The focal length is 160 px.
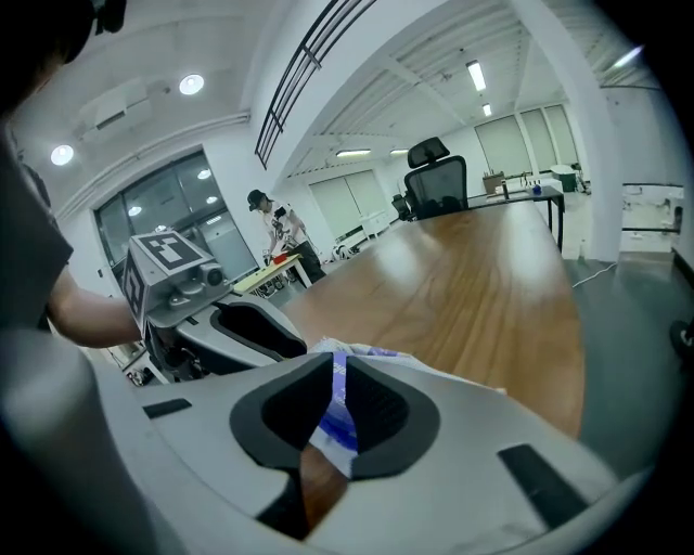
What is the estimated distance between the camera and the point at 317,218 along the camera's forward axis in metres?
4.711

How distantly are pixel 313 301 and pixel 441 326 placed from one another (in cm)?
31.5

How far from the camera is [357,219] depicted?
5699 mm

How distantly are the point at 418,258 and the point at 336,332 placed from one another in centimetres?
25.8

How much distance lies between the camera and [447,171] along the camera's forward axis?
97.2 cm

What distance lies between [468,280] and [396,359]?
177 millimetres

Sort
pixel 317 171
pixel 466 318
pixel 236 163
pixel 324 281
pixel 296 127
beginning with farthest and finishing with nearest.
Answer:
pixel 317 171 > pixel 236 163 > pixel 296 127 > pixel 324 281 > pixel 466 318

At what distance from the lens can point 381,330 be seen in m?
0.219

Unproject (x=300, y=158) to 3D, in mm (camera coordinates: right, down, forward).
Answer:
(-958, -2659, 3214)

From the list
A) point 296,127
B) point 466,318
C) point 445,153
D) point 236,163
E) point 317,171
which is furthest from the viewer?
point 317,171

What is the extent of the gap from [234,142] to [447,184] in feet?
16.468

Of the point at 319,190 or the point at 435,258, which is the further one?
the point at 319,190

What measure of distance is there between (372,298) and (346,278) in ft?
0.581

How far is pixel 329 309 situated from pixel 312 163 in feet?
15.127

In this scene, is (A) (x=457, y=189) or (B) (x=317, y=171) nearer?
(A) (x=457, y=189)

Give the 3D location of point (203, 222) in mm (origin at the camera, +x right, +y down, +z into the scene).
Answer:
(-3604, -1363, 3371)

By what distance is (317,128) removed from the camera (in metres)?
1.973

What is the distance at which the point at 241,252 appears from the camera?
394.5cm

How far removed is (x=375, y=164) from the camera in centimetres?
554.4

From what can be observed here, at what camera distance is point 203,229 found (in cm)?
340.3

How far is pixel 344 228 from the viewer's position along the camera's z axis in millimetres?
5468

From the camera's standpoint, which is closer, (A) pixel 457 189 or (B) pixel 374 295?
(B) pixel 374 295

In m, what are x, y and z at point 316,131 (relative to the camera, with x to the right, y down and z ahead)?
(-0.421, -2.255, 2.066)
